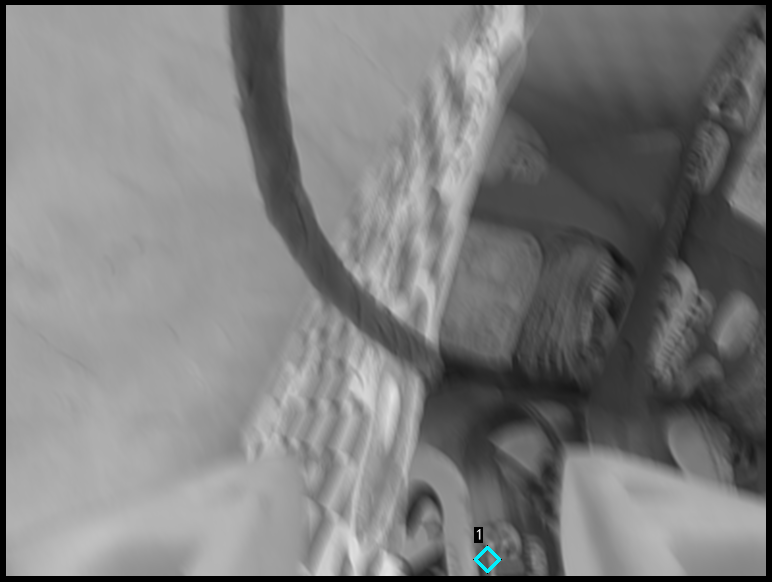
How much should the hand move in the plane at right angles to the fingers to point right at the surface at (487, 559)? 1.8 cm to the right; 13.2 cm down
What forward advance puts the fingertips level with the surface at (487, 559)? 9.6 cm
